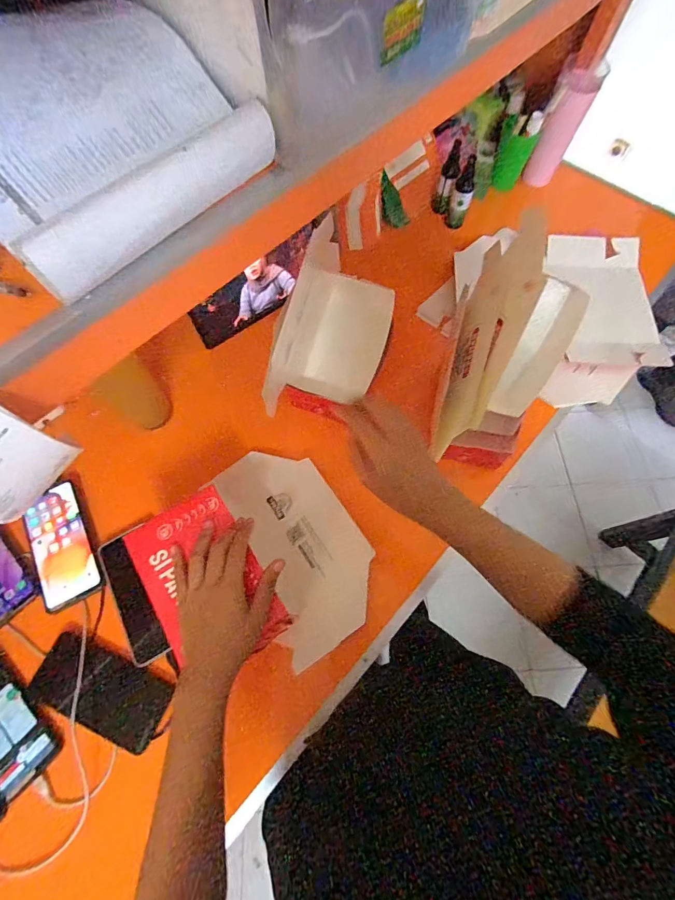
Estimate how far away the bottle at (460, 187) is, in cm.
76.6
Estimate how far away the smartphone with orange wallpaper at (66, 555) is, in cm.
55.6
